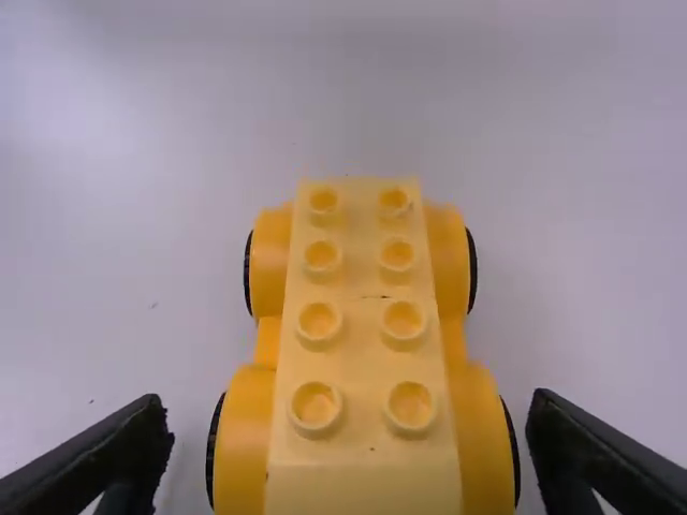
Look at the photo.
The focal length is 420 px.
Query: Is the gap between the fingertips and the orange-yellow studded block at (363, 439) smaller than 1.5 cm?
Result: no
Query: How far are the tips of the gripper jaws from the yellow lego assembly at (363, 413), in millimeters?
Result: 24
